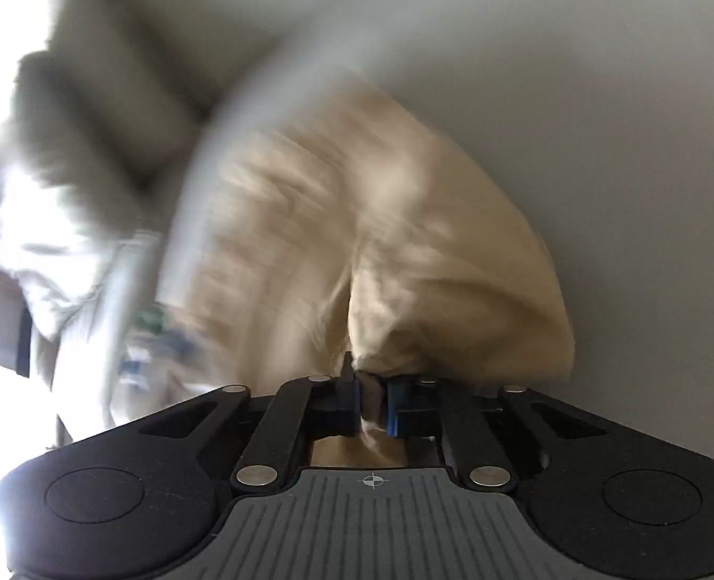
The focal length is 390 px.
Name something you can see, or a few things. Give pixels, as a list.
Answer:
- beige garment [369, 234]

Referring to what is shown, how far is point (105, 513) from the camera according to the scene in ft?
0.147

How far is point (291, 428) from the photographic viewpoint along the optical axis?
0.074 meters

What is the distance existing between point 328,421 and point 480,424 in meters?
0.036

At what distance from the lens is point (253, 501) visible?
0.053 m

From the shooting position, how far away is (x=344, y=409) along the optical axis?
9.1 centimetres

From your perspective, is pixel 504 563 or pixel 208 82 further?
pixel 208 82

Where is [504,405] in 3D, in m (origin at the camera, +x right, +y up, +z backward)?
(0.034, -0.027, -0.084)

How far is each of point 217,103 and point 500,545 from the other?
2.522ft

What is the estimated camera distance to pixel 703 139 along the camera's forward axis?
0.527 feet

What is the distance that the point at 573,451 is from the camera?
0.060 meters

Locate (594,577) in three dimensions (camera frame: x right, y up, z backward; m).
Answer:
(0.030, -0.037, -0.033)

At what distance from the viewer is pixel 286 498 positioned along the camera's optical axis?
0.054 metres

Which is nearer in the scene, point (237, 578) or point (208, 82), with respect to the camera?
point (237, 578)

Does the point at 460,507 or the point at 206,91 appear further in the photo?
the point at 206,91

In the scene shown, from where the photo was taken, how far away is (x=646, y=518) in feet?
0.131

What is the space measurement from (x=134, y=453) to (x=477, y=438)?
6.6cm
